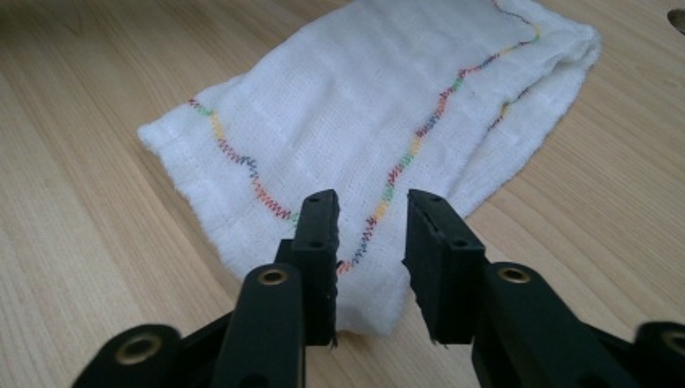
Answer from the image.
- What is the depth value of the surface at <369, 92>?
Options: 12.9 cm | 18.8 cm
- 18.8 cm
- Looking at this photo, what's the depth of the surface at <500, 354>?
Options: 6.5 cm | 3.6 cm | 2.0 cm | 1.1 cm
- 6.5 cm
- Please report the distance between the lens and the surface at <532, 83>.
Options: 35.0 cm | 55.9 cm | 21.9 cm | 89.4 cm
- 21.9 cm
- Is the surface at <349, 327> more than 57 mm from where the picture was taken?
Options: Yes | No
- Yes
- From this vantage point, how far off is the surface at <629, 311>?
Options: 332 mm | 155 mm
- 155 mm
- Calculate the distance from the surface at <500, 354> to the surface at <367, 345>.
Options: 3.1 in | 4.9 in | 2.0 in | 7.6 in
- 3.1 in
